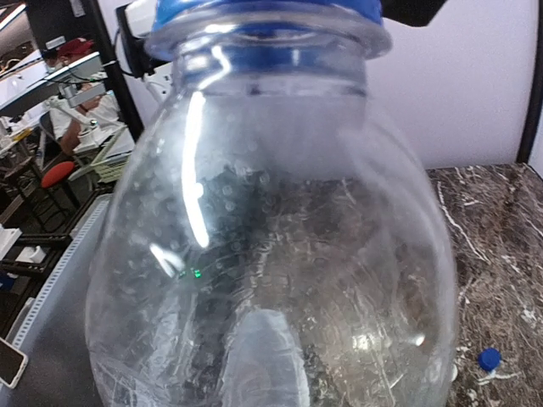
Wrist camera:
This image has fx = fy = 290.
Is the spot at pixel x=41, y=291 set back farther from the camera than the spot at pixel x=66, y=165?
no
closer to camera: the spot at pixel x=456, y=136 or the spot at pixel x=51, y=226? Answer in a sentence.
The spot at pixel x=456, y=136 sits closer.
How far is the spot at pixel x=71, y=283 from me, looking through this camera, in inches? Roughly is fine. Tell me briefly.
Around 21 inches.
What's the depth of the spot at pixel x=510, y=167 in this frame, in inches? Roughly is fine. Tell me briefly.
21 inches from the camera.
If I'm looking through this camera, how far away is the spot at pixel x=468, y=276, in inches? Roughly is fine. Answer in a sentence.
The depth is 15 inches.
Based on this photo, what's the distance between the spot at pixel x=66, y=165 and the spot at pixel x=71, y=283, in inches? Roughly is fine. Answer in a sentence.
The distance is about 75 inches.
